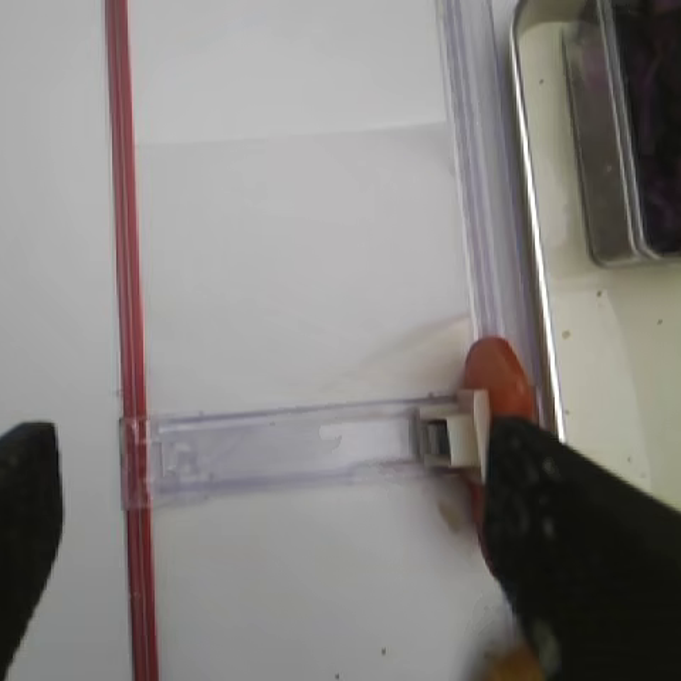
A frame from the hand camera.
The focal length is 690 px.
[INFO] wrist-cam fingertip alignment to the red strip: Left: 57 millimetres, then down: 156 millimetres
